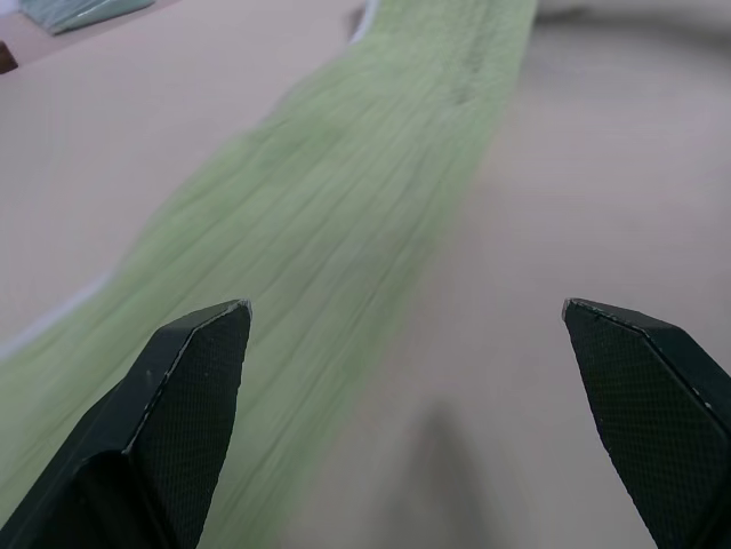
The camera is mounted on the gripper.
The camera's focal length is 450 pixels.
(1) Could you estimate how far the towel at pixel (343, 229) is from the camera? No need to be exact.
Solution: About 18 centimeters from the camera.
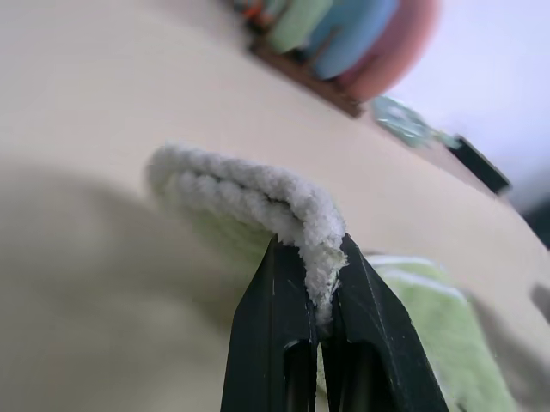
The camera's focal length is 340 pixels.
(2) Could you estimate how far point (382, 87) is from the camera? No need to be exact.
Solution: About 49 centimeters from the camera.
